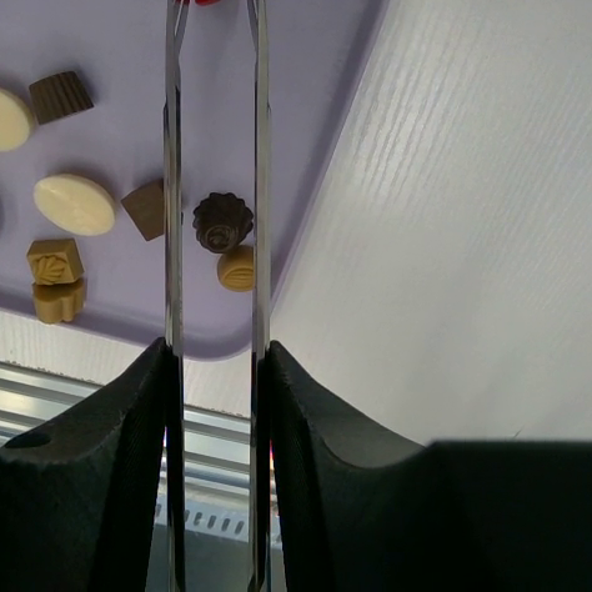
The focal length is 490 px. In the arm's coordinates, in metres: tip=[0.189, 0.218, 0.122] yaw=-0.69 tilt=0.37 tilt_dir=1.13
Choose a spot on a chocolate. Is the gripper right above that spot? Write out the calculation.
Chocolate: at (222, 217)
Where the gripper would land: (240, 233)
Offset right in the picture: about -0.009 m
Offset up in the picture: about 0.006 m
Picture right, in the arm's axes = (cos(yaw), sin(yaw)) = (cos(-0.69), sin(-0.69)) = (0.771, -0.637)
Picture up, in the arm's axes = (-sin(yaw), cos(yaw)) = (0.637, 0.771)
Move = offset right * picture right + offset up * picture up = -0.009 * (0.771, -0.637) + 0.006 * (0.637, 0.771) = (-0.003, 0.010) m
New position = tip + move = (0.189, 0.218) + (-0.003, 0.010) = (0.186, 0.228) m
Distance to move = sqrt((-0.003)^2 + 0.010^2) = 0.010 m
Lined up (within 0.02 m)? 0.010 < 0.02, so yes
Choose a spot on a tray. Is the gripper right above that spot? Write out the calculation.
Tray: at (4, 39)
Where the gripper would land: (240, 233)
Offset right in the picture: about -0.102 m
Offset up in the picture: about 0.080 m
Picture right, in the arm's axes = (cos(yaw), sin(yaw)) = (cos(-0.69), sin(-0.69)) = (0.771, -0.637)
Picture up, in the arm's axes = (-sin(yaw), cos(yaw)) = (0.637, 0.771)
Move = offset right * picture right + offset up * picture up = -0.102 * (0.771, -0.637) + 0.080 * (0.637, 0.771) = (-0.028, 0.127) m
New position = tip + move = (0.189, 0.218) + (-0.028, 0.127) = (0.161, 0.345) m
Distance to move = sqrt((-0.028)^2 + 0.127^2) = 0.130 m
Lined up (within 0.02 m)? 0.130 >= 0.02, so no
